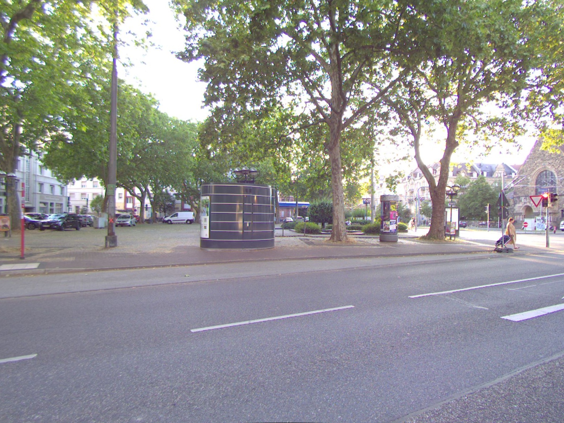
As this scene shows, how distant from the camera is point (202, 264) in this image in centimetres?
1149

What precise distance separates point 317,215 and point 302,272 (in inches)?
1162

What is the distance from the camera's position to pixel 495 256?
553 inches

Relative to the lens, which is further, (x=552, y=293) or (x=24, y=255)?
(x=24, y=255)

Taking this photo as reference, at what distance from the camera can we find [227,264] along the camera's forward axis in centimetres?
1148

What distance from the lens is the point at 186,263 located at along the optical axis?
11.6 meters

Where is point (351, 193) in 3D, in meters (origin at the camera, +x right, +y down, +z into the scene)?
(12.13, -2.98, 60.26)

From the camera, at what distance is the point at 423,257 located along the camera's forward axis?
44.9ft

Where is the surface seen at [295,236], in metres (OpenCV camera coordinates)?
(0.86, 1.46, 21.20)

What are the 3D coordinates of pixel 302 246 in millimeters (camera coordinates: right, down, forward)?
(934, 1543, 15662)

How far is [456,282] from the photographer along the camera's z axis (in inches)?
319

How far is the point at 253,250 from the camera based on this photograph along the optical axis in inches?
568

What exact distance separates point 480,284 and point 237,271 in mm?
6163

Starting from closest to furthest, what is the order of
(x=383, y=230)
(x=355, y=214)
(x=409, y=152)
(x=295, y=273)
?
(x=295, y=273) → (x=383, y=230) → (x=409, y=152) → (x=355, y=214)

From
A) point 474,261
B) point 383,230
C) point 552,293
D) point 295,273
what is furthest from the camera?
point 383,230

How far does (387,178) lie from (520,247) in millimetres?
14712

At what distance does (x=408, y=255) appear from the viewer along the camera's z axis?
1427cm

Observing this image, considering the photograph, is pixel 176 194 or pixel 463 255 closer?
pixel 463 255

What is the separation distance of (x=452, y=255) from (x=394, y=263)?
415cm

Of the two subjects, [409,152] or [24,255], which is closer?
[24,255]

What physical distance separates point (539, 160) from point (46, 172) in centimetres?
9815

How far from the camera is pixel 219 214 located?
47.5 feet

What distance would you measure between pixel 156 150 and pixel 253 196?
3489 centimetres
